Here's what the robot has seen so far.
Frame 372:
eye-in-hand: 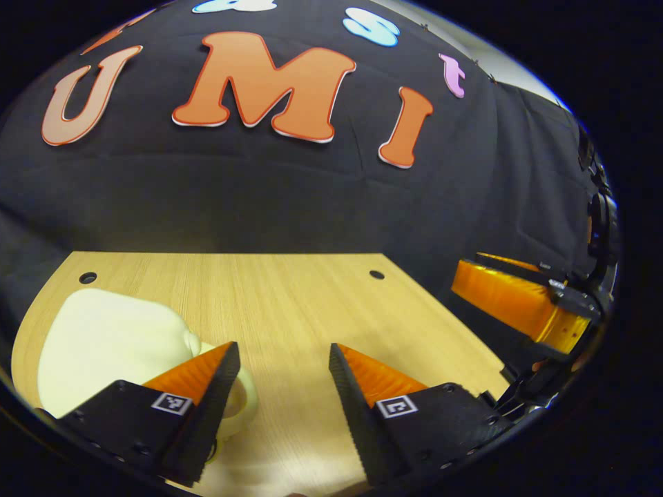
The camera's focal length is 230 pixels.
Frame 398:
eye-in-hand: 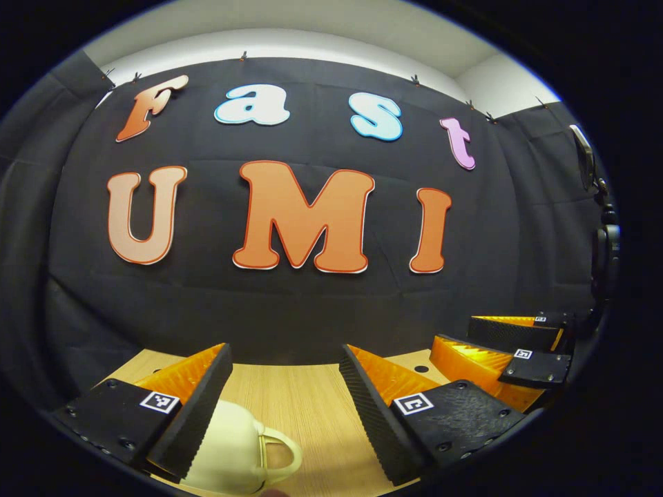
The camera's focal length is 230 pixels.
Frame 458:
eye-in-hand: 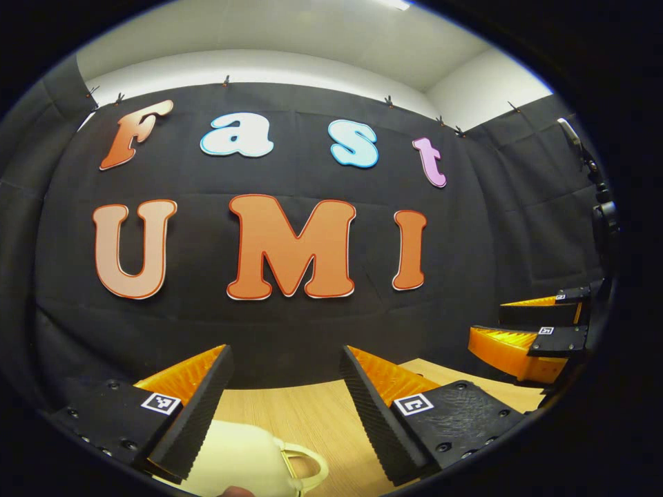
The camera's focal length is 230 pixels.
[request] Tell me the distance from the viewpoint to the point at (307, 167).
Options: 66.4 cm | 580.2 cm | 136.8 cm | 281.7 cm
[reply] 66.4 cm
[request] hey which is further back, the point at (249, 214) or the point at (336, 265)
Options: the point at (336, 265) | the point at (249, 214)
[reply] the point at (336, 265)
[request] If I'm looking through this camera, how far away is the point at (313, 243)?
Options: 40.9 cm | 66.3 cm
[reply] 66.3 cm
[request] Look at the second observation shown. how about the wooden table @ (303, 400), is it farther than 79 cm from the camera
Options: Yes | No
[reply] No
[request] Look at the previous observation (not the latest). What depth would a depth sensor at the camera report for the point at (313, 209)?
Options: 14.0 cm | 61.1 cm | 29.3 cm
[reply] 61.1 cm
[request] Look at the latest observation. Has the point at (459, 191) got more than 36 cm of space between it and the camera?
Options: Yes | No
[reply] Yes
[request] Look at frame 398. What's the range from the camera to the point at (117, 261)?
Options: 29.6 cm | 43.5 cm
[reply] 43.5 cm
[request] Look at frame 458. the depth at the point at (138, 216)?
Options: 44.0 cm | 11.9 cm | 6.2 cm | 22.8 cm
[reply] 44.0 cm
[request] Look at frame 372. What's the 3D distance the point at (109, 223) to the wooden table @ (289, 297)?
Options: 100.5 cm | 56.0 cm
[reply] 56.0 cm
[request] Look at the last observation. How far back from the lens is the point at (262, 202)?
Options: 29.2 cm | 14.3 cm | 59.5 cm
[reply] 59.5 cm
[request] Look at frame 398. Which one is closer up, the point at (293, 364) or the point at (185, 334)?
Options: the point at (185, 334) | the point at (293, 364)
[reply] the point at (185, 334)
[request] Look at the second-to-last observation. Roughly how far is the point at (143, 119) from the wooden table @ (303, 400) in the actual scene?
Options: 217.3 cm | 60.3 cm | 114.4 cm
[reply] 114.4 cm
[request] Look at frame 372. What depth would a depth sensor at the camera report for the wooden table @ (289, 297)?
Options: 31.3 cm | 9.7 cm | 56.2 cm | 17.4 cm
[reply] 56.2 cm
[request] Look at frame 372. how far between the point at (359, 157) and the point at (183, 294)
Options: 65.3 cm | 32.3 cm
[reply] 65.3 cm
